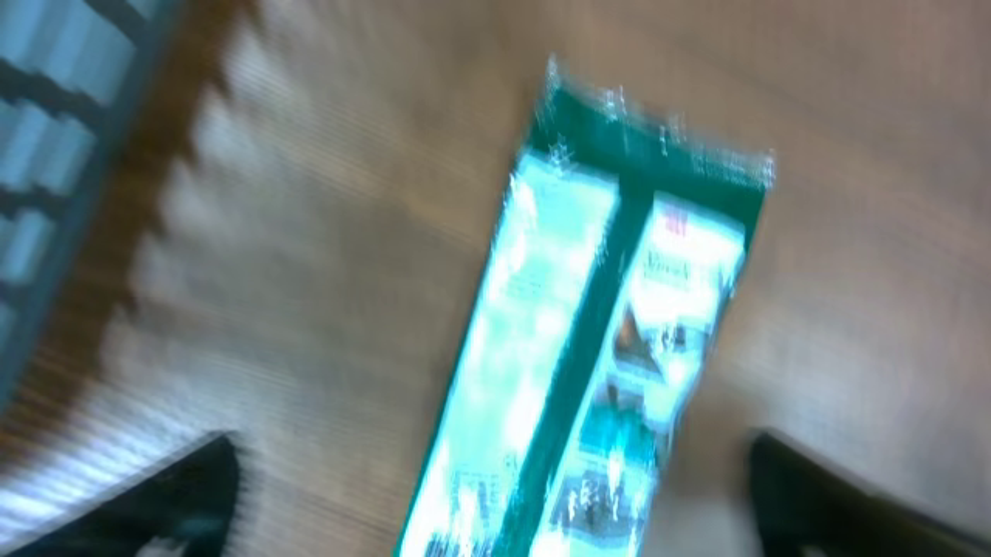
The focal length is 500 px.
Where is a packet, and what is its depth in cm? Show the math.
Position in the image: (635, 200)
Opposite edges: (475, 308), (695, 382)
Size in the image = √((695 - 475)² + (382 - 308)²) = 232 px
Physical size ≈ 12.5 cm
Distance = focal length × physical size / size in the image = 500 × 12.5 / 232 = 26.9 cm
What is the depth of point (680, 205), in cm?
25.9
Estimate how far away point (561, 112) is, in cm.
25.5
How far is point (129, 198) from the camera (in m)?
0.23
